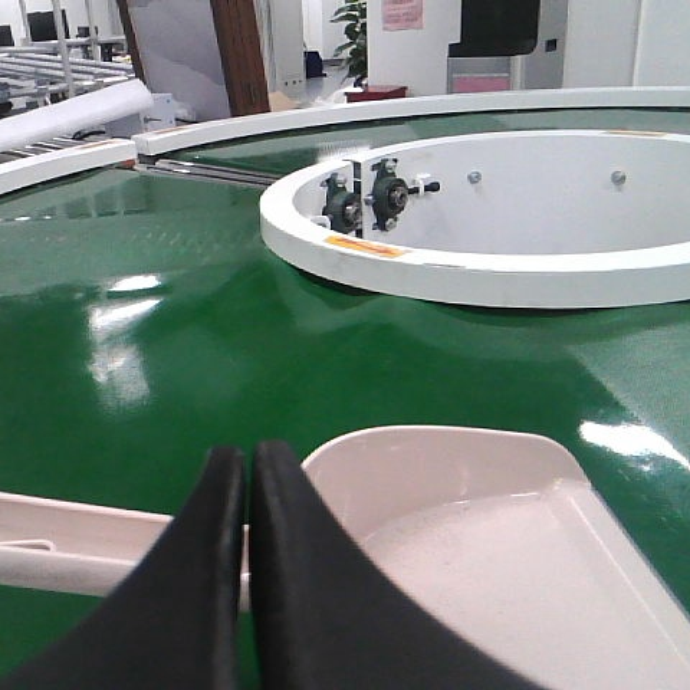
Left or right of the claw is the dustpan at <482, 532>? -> right
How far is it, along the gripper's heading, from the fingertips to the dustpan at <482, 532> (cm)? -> 17.0
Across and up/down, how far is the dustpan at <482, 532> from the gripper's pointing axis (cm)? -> right: 11.4; down: 14.6
